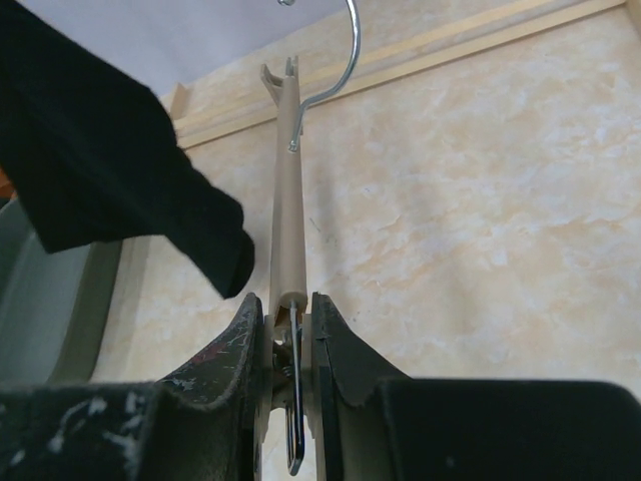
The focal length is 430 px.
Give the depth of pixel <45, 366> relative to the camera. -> About 534 millimeters
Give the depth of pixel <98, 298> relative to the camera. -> About 516 millimeters
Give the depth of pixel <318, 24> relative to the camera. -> About 651 millimeters
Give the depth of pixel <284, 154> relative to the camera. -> About 213 millimeters
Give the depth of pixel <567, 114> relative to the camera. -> About 402 millimeters
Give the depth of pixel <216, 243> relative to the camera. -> About 367 millimeters
